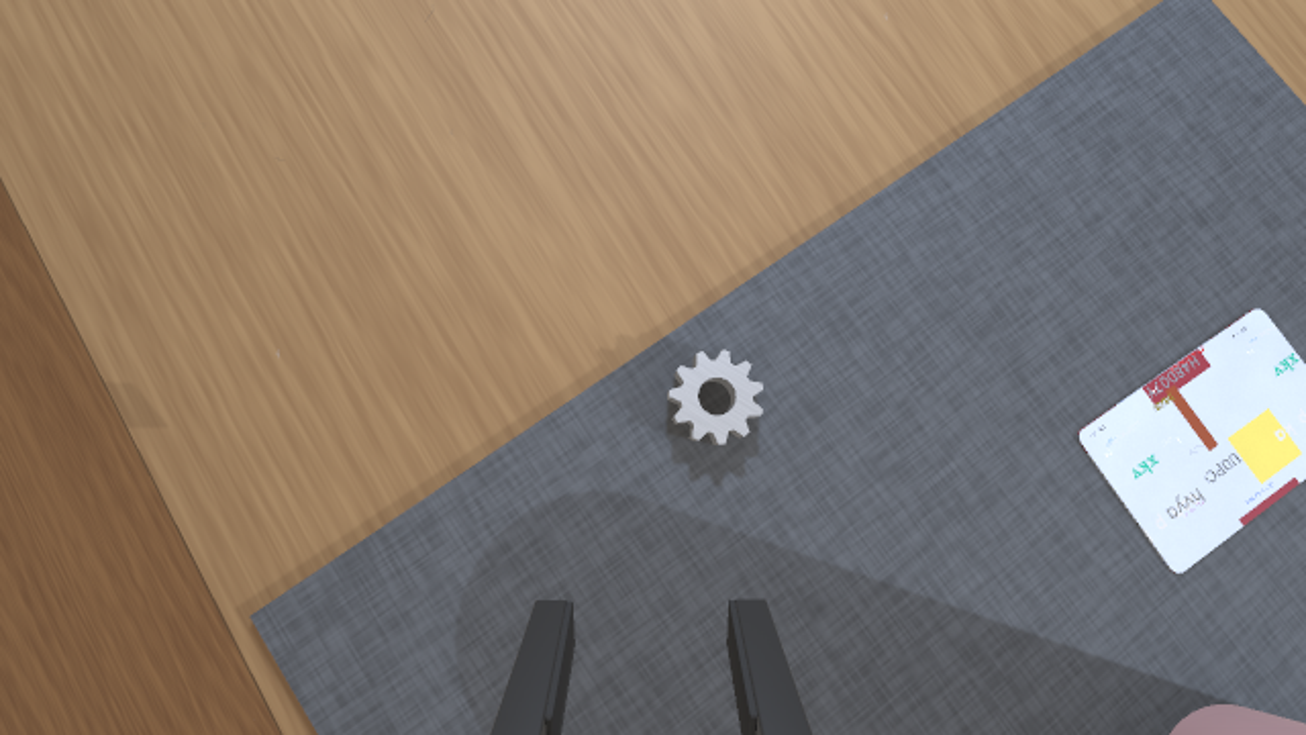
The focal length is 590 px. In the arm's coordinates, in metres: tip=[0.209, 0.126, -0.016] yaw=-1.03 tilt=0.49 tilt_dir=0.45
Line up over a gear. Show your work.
Gear: at (729, 382)
Going straight down, the gripper lands at: (639, 560)
Error right in the image ≈ 0.028 m
Error up in the image ≈ 0.054 m
Image right, in the arm's axes = (cos(yaw), sin(yaw)) = (cos(-1.03), sin(-1.03)) = (0.515, -0.857)
Image up, in the arm's axes = (-sin(yaw), cos(yaw)) = (0.857, 0.515)
Move = error right × image right + error up × image up = 0.028 × (0.515, -0.857) + 0.054 × (0.857, 0.515) = (0.061, 0.004) m
Target = tip + move = (0.209, 0.126) + (0.061, 0.004) = (0.270, 0.130) m
Length of the move = √(0.061² + 0.004²) = 0.061 m
Lined up before the move (within 0.02 m)? 0.061 ≥ 0.02, so no
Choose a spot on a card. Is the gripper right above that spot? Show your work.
Card: at (1207, 439)
Going straight down, the gripper lands at: (639, 560)
Error right in the image ≈ 0.191 m
Error up in the image ≈ 0.037 m
Image right, in the arm's axes = (cos(yaw), sin(yaw)) = (cos(-1.03), sin(-1.03)) = (0.515, -0.857)
Image up, in the arm's axes = (-sin(yaw), cos(yaw)) = (0.857, 0.515)
Move = error right × image right + error up × image up = 0.191 × (0.515, -0.857) + 0.037 × (0.857, 0.515) = (0.130, -0.145) m
Target = tip + move = (0.209, 0.126) + (0.130, -0.145) = (0.339, -0.019) m
Length of the move = √(0.130² + (-0.145)²) = 0.195 m
Lined up (within 0.02 m)? 0.195 ≥ 0.02, so no
